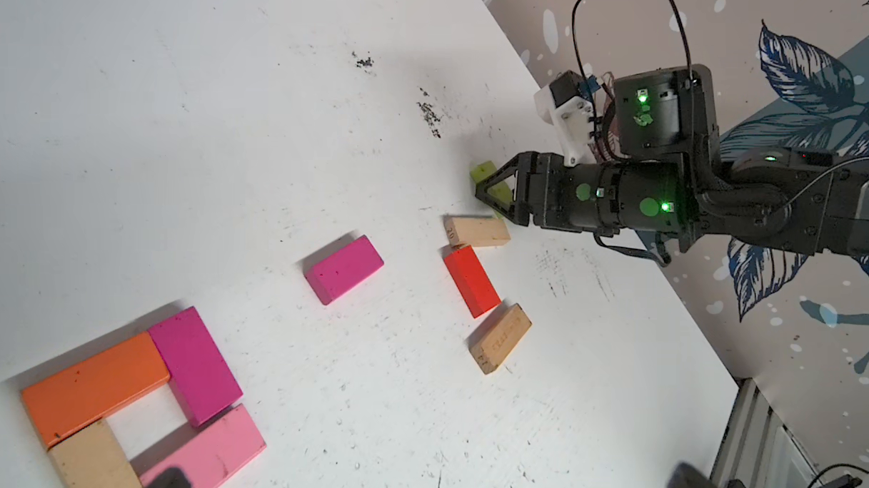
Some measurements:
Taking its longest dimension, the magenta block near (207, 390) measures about 6.0 centimetres.
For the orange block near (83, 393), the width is 2.9 centimetres.
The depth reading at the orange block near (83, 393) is 24.5 centimetres.
